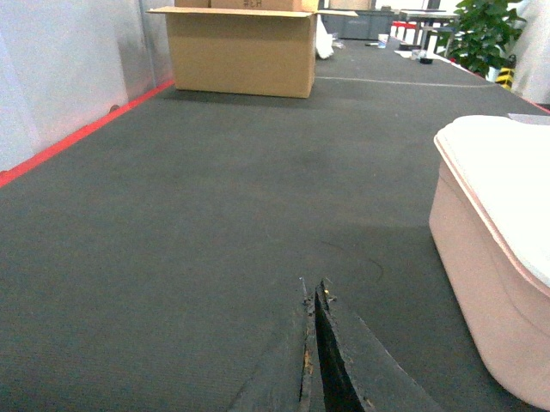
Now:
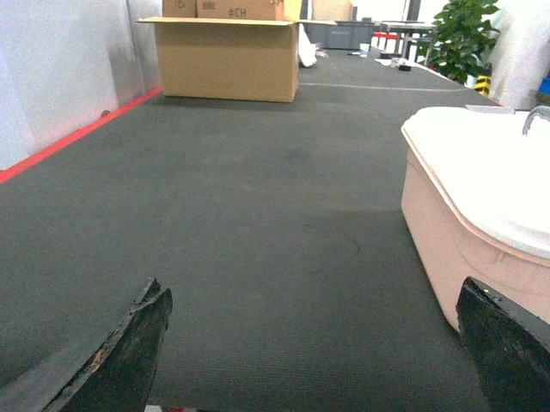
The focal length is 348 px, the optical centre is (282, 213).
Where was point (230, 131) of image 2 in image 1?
[243, 130]
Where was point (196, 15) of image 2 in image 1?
[209, 5]
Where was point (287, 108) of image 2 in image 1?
[303, 105]
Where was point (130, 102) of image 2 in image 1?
[140, 96]
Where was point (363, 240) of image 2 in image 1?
[386, 262]
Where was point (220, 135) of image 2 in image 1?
[232, 134]
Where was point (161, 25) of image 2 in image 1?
[172, 15]
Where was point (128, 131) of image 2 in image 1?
[137, 128]
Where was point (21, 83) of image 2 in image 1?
[25, 78]
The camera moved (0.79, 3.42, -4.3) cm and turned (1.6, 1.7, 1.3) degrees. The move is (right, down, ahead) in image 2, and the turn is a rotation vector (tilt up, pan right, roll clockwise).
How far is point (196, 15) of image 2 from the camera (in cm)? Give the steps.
Same point in image 1: (209, 5)
Lens distortion: small
With the camera's turn undone = (209, 5) rotated by (-1.6, -1.7, -1.3) degrees = (195, 18)
Disparity in y = 18 − 15 = 3 px, too small to triangulate
Depth ≈ 111.6 cm
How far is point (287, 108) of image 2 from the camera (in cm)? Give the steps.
Same point in image 1: (303, 105)
Lens distortion: small
With the camera's turn undone = (303, 105) rotated by (-1.6, -1.7, -1.3) degrees = (290, 115)
Disparity in y = 115 − 108 = 7 px, too small to triangulate
Depth ≈ 113.1 cm
